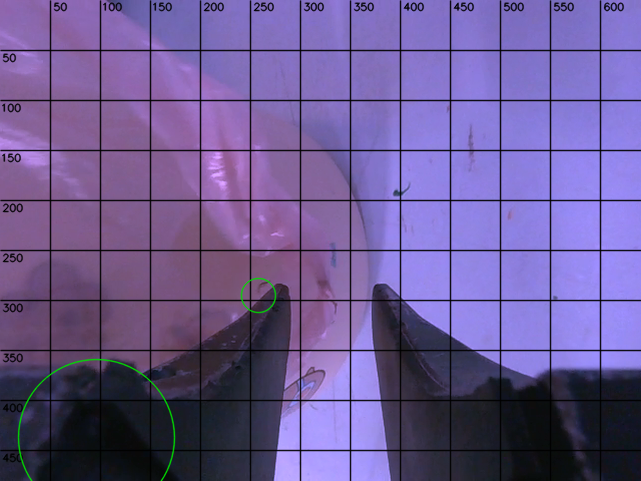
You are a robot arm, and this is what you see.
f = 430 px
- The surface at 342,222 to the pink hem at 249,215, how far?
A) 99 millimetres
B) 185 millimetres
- A
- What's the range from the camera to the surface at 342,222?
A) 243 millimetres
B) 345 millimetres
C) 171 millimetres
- A
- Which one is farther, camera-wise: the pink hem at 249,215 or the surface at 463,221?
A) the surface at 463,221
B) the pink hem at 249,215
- A
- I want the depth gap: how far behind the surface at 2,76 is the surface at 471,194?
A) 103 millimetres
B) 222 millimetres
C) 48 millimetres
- A
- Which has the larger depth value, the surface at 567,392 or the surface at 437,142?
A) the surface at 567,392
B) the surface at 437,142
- B
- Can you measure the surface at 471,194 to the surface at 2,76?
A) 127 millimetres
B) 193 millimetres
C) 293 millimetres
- B
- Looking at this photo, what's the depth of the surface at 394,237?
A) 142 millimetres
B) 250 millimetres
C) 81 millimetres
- B
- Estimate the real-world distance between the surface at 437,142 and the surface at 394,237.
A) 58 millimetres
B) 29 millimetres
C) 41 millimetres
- A
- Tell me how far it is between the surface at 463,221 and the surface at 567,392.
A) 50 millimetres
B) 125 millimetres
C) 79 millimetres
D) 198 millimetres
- D
